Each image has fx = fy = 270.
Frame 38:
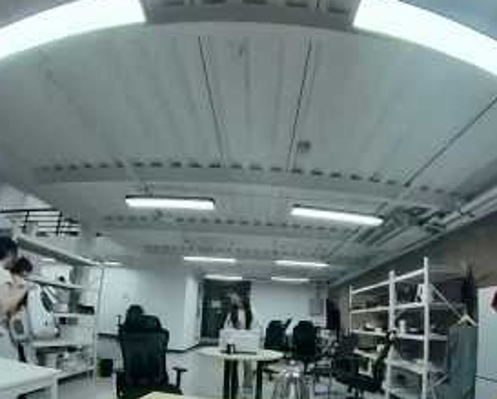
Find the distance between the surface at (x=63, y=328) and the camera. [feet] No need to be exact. 11 feet
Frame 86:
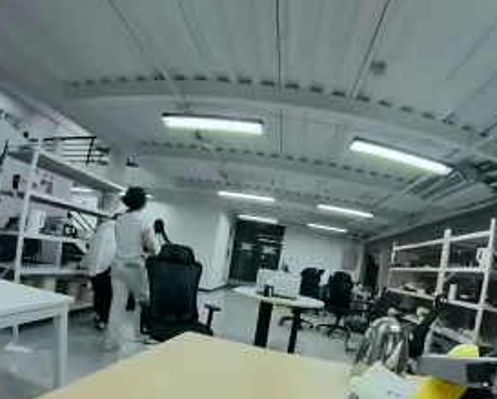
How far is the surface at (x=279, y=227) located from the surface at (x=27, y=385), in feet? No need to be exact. 15 feet
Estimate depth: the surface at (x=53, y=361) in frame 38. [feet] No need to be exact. 9 feet
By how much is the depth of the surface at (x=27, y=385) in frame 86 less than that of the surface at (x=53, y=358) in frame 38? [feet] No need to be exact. 5 feet
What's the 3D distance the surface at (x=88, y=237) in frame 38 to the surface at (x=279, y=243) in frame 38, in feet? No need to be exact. 11 feet
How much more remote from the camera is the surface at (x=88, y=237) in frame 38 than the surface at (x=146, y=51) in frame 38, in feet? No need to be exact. 9 feet
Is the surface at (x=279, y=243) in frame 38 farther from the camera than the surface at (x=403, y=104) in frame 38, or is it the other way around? the surface at (x=279, y=243) in frame 38
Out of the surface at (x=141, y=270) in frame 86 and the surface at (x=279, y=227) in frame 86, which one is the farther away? the surface at (x=279, y=227) in frame 86
